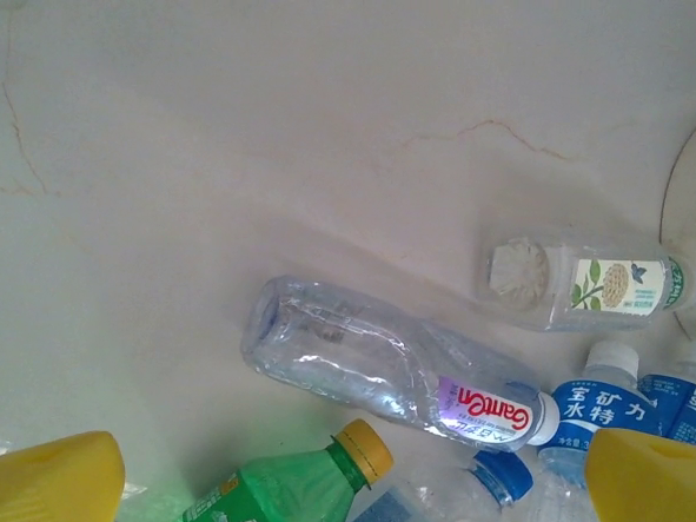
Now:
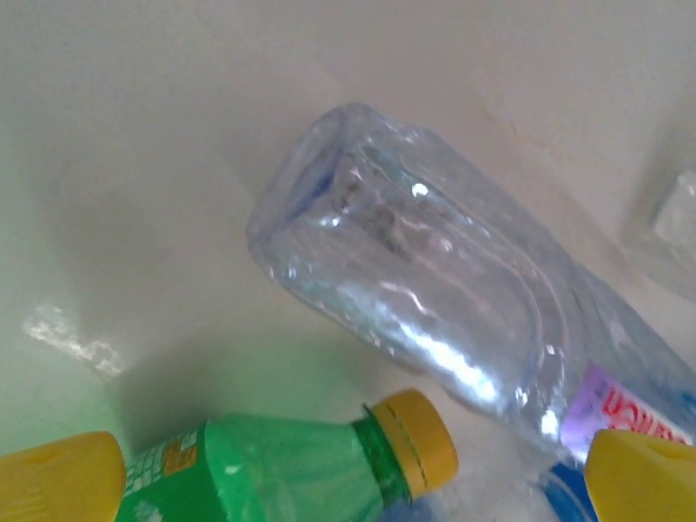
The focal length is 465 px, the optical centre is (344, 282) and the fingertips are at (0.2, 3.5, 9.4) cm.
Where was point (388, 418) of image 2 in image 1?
[345, 440]
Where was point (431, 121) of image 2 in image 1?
[331, 266]
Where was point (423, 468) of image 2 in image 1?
[371, 464]
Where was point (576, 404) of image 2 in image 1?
[441, 402]
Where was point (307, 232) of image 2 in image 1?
[270, 344]
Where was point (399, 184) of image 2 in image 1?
[308, 312]
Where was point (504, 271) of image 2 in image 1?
[377, 339]
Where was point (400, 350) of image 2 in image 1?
[337, 395]
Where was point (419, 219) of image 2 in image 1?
[324, 325]
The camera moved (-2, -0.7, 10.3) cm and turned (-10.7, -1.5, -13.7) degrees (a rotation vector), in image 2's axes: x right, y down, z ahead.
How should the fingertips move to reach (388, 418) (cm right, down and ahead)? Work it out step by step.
Match in image 1: (345, 440)
Lens distortion: small
Without the rotation = (345, 440) rotated by (10.7, 1.5, 13.7) degrees = (331, 346)
Parallax in y = 346 - 418 = -72 px
Pixels from centre = 346 - 282 = 64 px
Depth = (focal length · move down - pixels from centre · move ahead) / parallax = (465 · (-0.7) - 64 · 10.3) / (-72) = (-325.5 - 659.2) / (-72) = -984.7 / (-72) = 13.7 cm
Right of the camera = (x - centre x) · depth / focal length = (388 - 344) · 13.7 / 465 = 1.3 cm
Down from the camera = (y - centre y) · depth / focal length = (418 - 282) · 13.7 / 465 = 4.0 cm
Offset = (right, down, depth) - fingertips = (1.3, 4.0, 13.7) - (0.2, 3.5, 9.4) = (1.1, 0.5, 4.3) cm
Would closing now pinch that exact spot? no
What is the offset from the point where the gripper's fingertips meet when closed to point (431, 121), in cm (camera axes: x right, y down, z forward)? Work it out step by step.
Match in image 1: (331, 266)
Lens distortion: small
Without the rotation = (331, 266) rotated by (10.7, 1.5, 13.7) degrees = (358, 177)
Parallax in x = 358 - 431 = -73 px
Pixels from centre = 358 - 344 = 14 px
Depth = (focal length · move right - pixels from centre · move ahead) / parallax = (465 · (-2) - 14 · 10.3) / (-73) = (-930 - 144.2) / (-73) = -1074.2 / (-73) = 14.7 cm
Right of the camera = (x - centre x) · depth / focal length = (431 - 344) · 14.7 / 465 = 2.8 cm
Down from the camera = (y - centre y) · depth / focal length = (121 - 282) · 14.7 / 465 = -5.1 cm
Offset = (right, down, depth) - fingertips = (2.8, -5.1, 14.7) - (0.2, 3.5, 9.4) = (2.6, -8.6, 5.3) cm
Would closing now pinch that exact spot? no
